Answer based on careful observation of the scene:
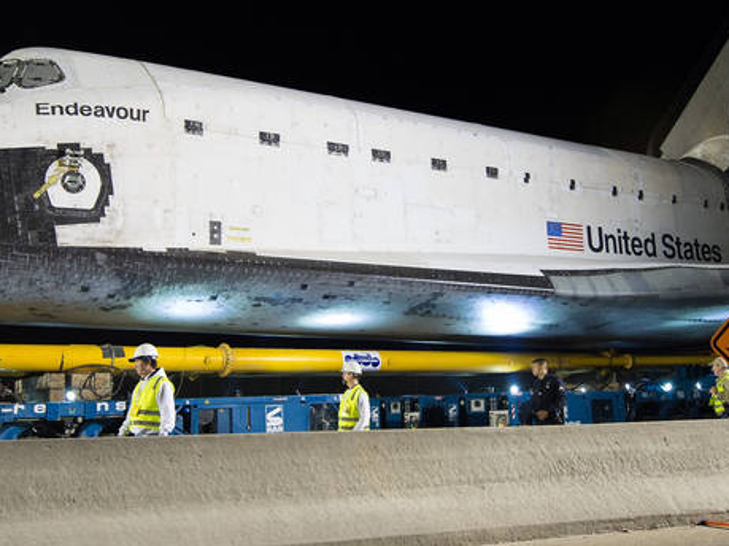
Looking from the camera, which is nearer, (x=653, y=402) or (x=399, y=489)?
(x=399, y=489)

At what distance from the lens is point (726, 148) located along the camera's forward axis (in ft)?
51.3

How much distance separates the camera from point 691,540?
18.0 ft

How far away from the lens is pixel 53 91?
8696 millimetres

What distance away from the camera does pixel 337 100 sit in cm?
1040

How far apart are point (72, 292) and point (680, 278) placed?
796 cm

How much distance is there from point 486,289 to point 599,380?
13.2ft

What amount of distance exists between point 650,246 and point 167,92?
7.63 meters

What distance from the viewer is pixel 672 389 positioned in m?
13.9

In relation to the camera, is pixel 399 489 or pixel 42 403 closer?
pixel 399 489

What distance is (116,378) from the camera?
10.5m

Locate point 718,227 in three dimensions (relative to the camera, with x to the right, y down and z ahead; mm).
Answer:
(5931, -761, 14343)

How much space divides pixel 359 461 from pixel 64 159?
4859 millimetres

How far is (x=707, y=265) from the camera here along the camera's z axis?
1249 centimetres

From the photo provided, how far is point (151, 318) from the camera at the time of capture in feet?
30.9

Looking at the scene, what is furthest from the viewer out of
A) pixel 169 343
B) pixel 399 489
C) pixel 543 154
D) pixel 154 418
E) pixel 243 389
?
pixel 243 389

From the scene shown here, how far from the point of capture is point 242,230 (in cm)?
908

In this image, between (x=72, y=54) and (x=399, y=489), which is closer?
(x=399, y=489)

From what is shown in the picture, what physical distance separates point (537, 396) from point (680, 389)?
20.4 ft

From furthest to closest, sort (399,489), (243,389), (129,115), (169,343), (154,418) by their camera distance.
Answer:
(243,389)
(169,343)
(129,115)
(154,418)
(399,489)

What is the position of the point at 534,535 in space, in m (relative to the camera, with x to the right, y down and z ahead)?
(1.12, 1.73, 5.64)

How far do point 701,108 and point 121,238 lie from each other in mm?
12805

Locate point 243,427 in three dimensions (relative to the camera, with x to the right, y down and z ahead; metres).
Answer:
(-1.53, 1.96, 10.90)
